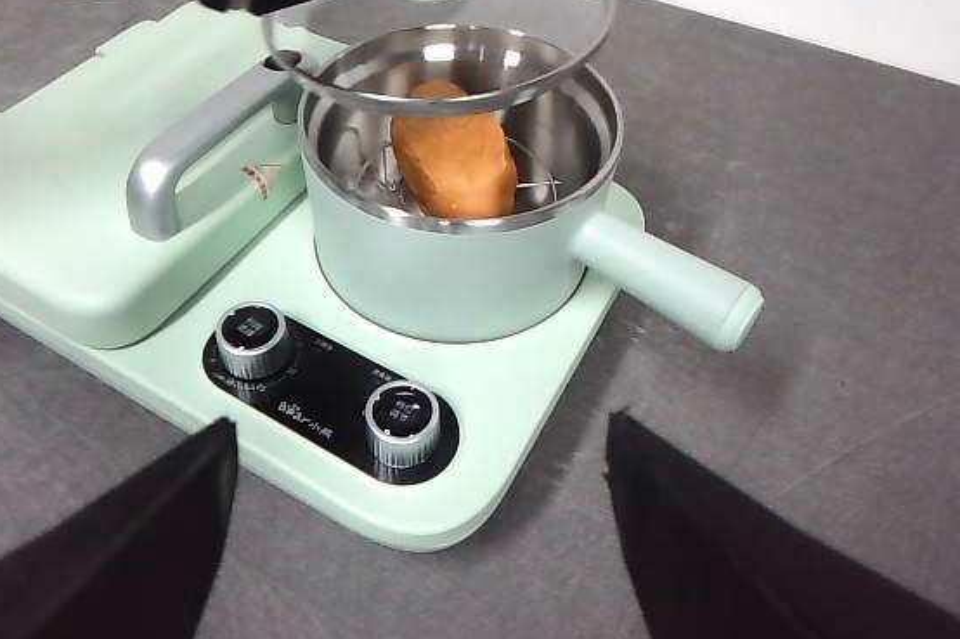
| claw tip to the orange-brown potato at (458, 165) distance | 25.1 cm. |
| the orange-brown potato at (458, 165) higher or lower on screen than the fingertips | Higher. |
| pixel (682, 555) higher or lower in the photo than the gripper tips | Lower. |
